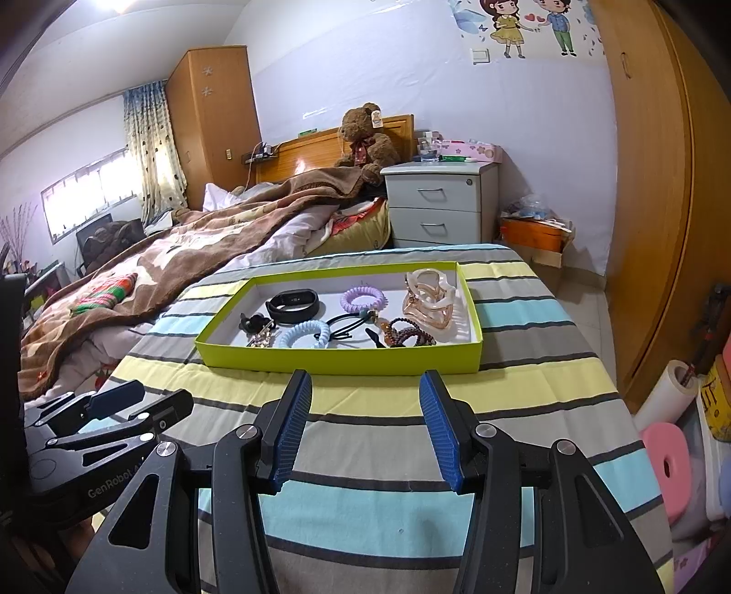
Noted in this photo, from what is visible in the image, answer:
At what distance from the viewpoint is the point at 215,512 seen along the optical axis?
0.044m

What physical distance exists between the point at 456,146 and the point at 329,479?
1336 mm

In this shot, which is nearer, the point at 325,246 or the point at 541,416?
the point at 541,416

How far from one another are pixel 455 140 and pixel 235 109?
1.813m

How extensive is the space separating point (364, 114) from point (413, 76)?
43.1 centimetres

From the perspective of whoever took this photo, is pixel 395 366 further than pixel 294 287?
No

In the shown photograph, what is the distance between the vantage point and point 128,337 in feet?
1.529

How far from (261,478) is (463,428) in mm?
60

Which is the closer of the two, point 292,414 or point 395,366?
point 292,414

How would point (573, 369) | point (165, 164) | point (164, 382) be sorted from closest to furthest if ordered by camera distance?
1. point (573, 369)
2. point (164, 382)
3. point (165, 164)

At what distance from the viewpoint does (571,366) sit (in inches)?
7.64

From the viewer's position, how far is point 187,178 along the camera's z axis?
2077mm

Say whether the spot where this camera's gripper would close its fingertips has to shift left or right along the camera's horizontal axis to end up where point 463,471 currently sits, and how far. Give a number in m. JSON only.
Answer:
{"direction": "right", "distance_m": 0.026}

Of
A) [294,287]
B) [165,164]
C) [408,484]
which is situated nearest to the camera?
[408,484]

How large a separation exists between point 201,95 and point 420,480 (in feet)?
8.437

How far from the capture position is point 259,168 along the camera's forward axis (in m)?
2.039

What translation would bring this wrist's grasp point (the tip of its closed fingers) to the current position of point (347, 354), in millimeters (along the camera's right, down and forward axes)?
(-14, 1, 91)

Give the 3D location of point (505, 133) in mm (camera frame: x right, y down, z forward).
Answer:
(680, -832, 1037)

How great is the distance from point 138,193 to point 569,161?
10.700 feet

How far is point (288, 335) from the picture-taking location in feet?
0.931

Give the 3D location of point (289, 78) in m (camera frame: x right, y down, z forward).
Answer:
(-0.555, -1.715, 1.539)

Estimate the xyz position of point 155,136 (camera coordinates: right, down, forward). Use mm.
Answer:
(-1981, -1622, 1751)

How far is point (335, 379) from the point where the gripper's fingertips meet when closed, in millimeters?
113

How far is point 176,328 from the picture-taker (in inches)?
13.89

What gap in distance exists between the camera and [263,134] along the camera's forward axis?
6.481 ft

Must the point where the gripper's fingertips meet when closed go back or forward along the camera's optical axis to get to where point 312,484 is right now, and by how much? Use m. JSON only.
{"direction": "forward", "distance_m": 0.026}

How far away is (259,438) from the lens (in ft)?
0.243
